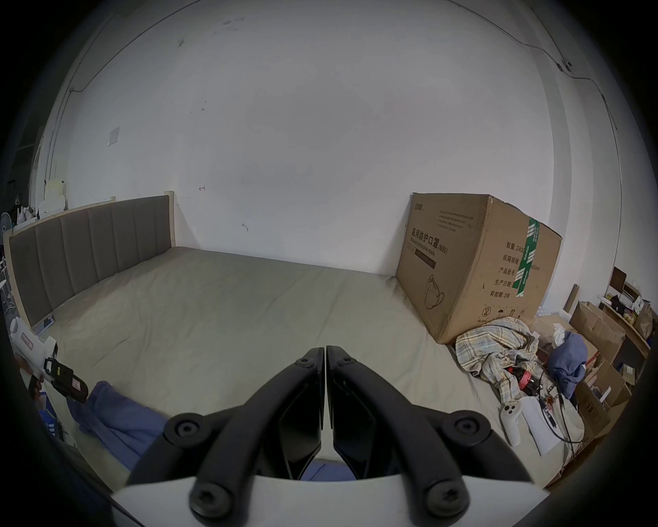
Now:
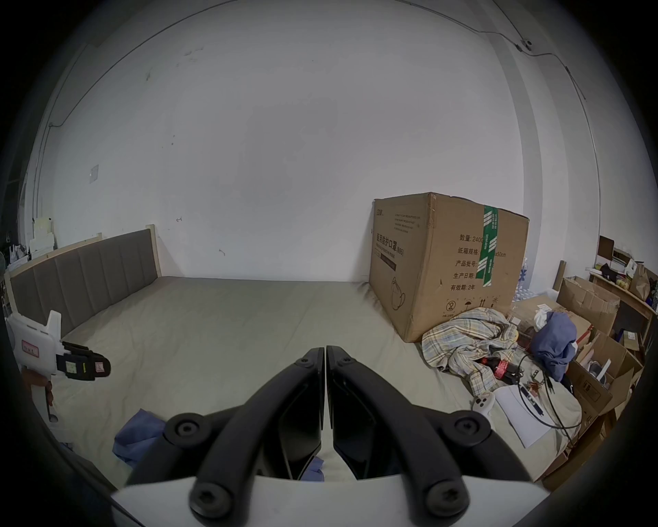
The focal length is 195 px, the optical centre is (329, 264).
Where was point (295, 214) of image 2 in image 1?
[329, 196]
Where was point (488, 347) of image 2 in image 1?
[516, 357]
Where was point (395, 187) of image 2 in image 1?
[434, 183]
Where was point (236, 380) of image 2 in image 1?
[264, 373]
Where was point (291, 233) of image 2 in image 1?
[323, 216]
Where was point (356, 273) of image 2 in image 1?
[384, 266]
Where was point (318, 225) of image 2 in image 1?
[352, 211]
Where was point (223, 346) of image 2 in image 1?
[246, 330]
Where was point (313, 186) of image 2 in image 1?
[352, 169]
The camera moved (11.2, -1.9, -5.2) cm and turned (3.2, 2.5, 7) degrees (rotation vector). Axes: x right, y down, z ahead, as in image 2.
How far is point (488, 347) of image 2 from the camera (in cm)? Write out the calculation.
Match in image 1: (516, 357)
Lens distortion: too large to triangulate
Depth by eye ≈ 44.7 cm
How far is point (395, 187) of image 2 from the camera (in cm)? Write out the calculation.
Match in image 1: (434, 183)
Lens distortion: too large to triangulate
Depth by eye ≈ 105.8 cm
